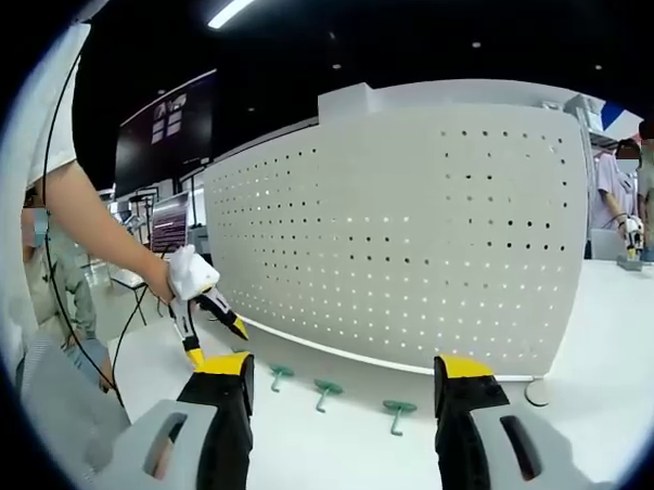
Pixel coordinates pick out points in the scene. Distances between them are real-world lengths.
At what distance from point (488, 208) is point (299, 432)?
1.129 feet

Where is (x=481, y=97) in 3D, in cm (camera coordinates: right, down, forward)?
(174.7, -174.4, 179.5)

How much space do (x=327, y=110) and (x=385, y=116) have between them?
2.99m

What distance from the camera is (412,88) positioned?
2.23m

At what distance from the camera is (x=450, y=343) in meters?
0.26

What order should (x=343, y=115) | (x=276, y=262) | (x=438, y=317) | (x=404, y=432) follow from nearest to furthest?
(x=404, y=432), (x=438, y=317), (x=276, y=262), (x=343, y=115)

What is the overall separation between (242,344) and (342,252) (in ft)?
0.92

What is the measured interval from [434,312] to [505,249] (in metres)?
0.12

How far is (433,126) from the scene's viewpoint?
22.3 cm

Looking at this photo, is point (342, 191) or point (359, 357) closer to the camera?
point (342, 191)

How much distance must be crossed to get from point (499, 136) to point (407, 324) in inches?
10.72

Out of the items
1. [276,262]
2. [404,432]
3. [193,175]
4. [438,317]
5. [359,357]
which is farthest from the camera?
[193,175]

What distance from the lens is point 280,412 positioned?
9.50 inches

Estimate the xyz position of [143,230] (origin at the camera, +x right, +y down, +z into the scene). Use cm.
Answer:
(-354.5, -30.2, 338.3)

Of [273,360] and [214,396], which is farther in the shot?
[273,360]

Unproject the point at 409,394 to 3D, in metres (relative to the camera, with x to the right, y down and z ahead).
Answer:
(0.111, 0.206, 0.253)

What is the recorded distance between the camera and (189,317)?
0.32m

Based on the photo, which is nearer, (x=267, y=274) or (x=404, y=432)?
(x=404, y=432)

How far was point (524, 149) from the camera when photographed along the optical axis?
16.9 cm

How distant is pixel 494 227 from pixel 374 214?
15.0 cm

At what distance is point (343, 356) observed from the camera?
0.36 m

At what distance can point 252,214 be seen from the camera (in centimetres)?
41.3

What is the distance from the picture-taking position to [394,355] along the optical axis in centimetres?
31.2
